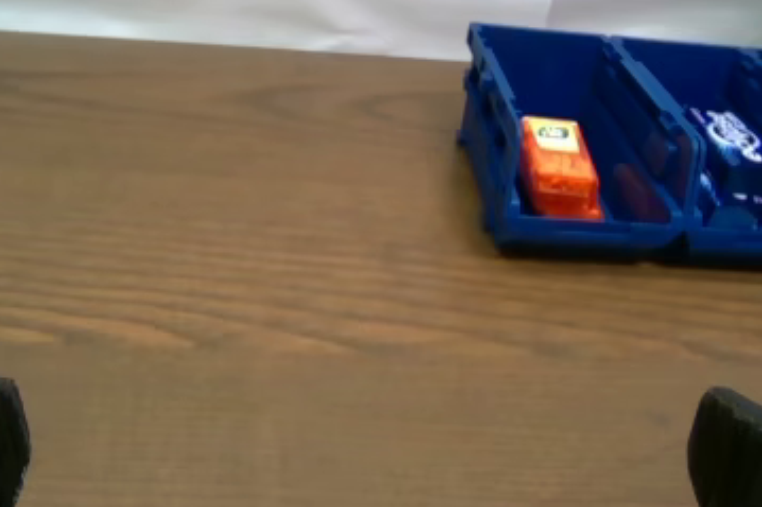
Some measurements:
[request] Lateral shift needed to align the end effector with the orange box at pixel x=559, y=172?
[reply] Right by 104 millimeters
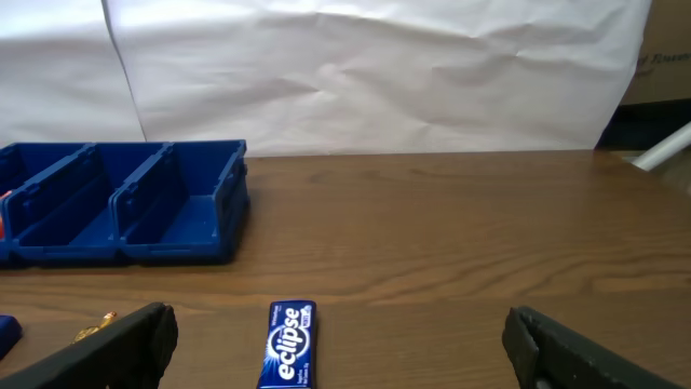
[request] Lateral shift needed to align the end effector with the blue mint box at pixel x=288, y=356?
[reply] Left by 41 millimeters
